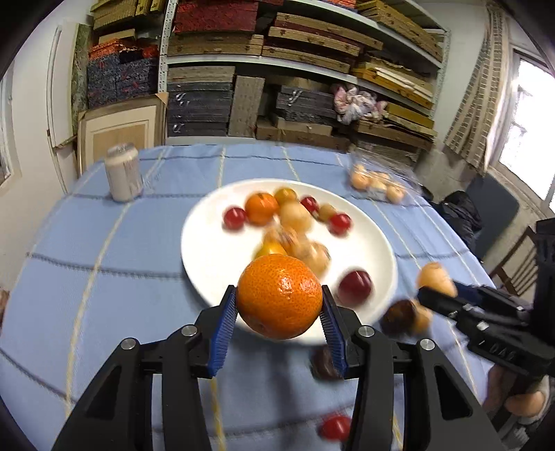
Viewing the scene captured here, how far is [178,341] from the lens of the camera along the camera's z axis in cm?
6.7

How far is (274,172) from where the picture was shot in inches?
17.25

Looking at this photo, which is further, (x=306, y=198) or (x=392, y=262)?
(x=306, y=198)

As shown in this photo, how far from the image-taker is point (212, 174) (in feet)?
1.30

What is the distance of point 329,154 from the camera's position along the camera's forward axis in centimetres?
58.3

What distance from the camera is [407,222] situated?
383 millimetres

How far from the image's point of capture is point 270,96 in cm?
120.0

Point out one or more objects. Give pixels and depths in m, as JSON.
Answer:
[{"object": "orange tangerine", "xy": [279, 296], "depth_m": 0.099}, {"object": "drink can", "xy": [123, 177], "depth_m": 0.267}, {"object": "dark fruit", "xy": [399, 312], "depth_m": 0.193}, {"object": "blue checked cloth", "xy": [104, 295], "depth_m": 0.172}, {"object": "white plate", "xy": [205, 257], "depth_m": 0.222}]

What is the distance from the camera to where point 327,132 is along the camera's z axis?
4.050ft

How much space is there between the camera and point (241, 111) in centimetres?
110.9

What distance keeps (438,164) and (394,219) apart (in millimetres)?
1455

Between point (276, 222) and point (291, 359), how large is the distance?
182 millimetres

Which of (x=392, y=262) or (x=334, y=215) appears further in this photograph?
(x=334, y=215)

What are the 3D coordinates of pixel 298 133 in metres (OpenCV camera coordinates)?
(0.123, -0.627, 1.199)

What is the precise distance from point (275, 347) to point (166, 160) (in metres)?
0.45

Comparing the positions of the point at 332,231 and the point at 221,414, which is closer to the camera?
the point at 221,414

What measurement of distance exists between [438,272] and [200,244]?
24.0cm

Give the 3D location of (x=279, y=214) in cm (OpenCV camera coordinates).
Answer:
(0.1, -2.7, 26.6)
